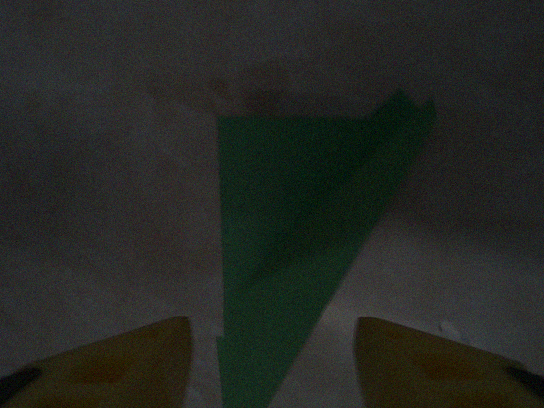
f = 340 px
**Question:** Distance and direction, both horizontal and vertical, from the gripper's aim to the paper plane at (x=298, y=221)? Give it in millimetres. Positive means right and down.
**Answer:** (10, -9)

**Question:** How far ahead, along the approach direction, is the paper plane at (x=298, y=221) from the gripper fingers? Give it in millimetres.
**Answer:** 49

